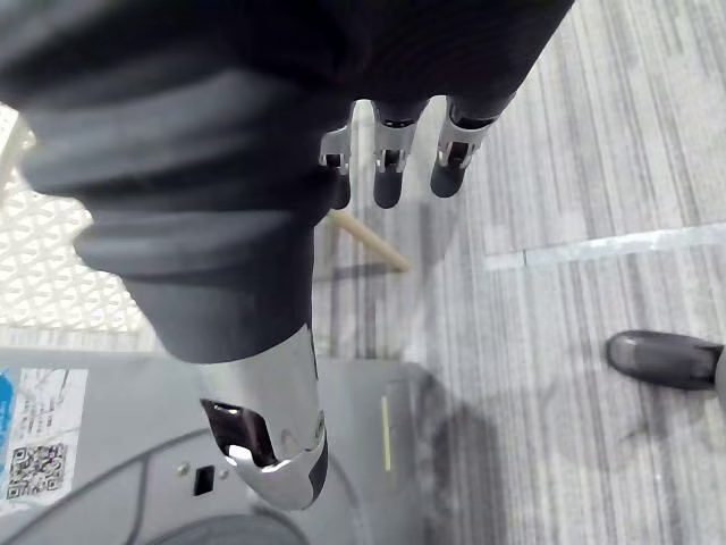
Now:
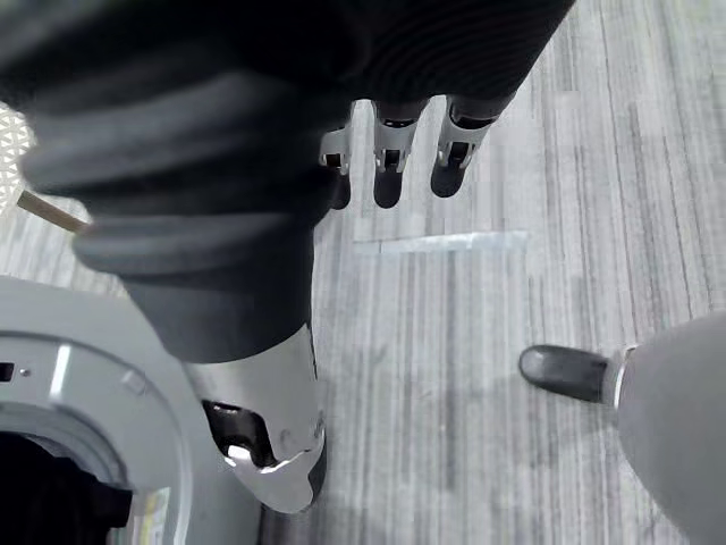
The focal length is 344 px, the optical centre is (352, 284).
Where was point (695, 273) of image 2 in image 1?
out of view
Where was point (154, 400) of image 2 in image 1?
[335, 474]
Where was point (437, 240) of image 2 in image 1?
[606, 243]
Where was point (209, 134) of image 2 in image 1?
on the gripper
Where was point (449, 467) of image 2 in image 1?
[673, 525]
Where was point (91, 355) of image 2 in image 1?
hidden
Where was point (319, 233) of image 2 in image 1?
[438, 248]
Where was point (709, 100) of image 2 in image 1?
out of view
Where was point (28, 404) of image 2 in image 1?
[232, 515]
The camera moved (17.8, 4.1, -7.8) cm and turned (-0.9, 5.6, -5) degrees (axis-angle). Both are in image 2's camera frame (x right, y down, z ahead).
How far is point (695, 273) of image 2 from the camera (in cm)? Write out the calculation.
Same point in image 1: out of view, so can't triangulate
Estimated depth: about 48.5 cm
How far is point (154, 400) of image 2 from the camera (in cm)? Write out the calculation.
Same point in image 1: (335, 474)
Lens distortion: small
With the camera's turn undone = (335, 474) rotated by (0.9, -5.6, 5) degrees = (285, 466)
Shift in x = 285 - 154 = 131 px
Pixels from centre = 285 - 352 = -67 px
Depth = (focal length * move right - pixels from centre * move ahead) / shift = (344 * 17.8 - (-67) * (-7.8)) / 131 = (6123.2 - 522.6) / 131 = 5600.6 / 131 = 42.8 cm
